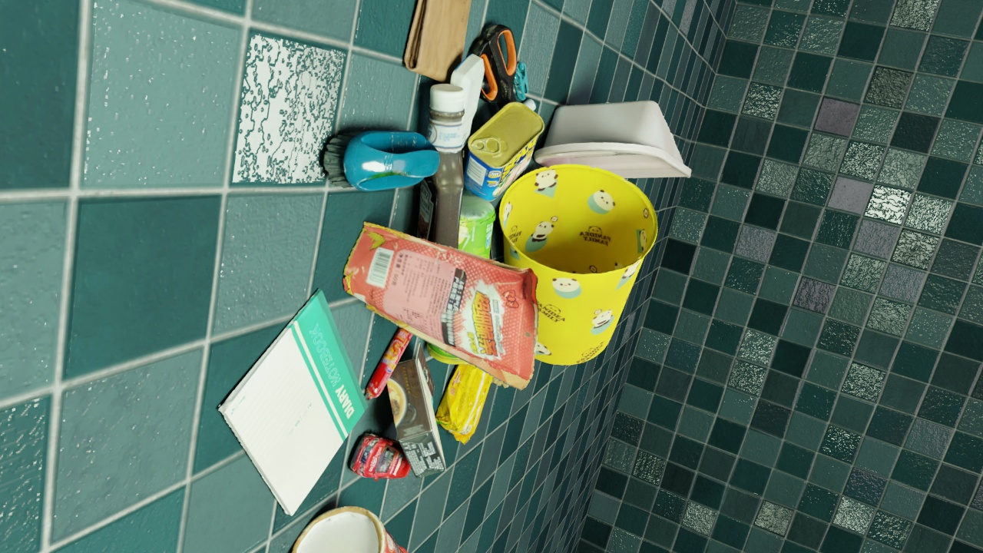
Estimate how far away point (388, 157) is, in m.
0.638
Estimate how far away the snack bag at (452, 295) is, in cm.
70.0
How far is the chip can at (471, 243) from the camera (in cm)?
89.8
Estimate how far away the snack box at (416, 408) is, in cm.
88.0
